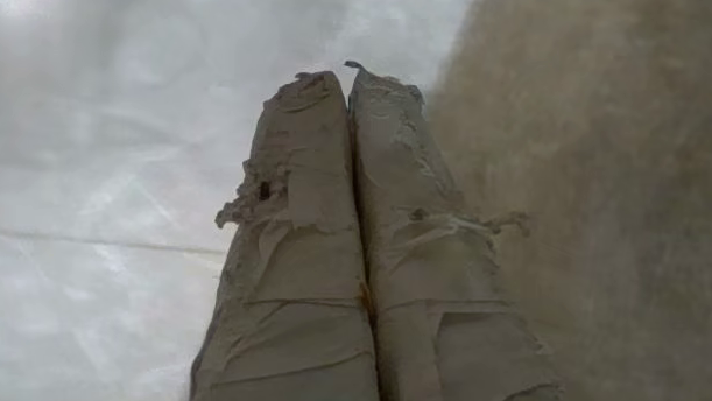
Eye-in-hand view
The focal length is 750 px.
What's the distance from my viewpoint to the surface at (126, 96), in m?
0.633 meters
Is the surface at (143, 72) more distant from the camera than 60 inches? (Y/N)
N
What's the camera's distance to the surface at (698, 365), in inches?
16.0 inches
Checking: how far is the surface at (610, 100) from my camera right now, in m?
0.481 meters
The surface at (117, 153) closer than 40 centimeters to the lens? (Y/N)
N
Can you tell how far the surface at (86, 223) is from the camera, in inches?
28.4 inches
